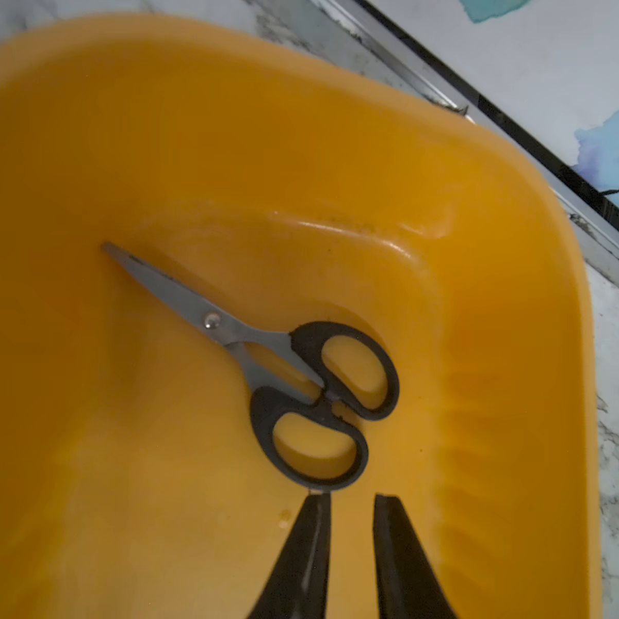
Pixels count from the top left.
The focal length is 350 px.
Measured left/right from the fingertips, the scissors at [279, 398] sits 0.03 meters left.
The remaining forward travel before the fingers are even with the scissors at [279, 398] is 0.04 meters.
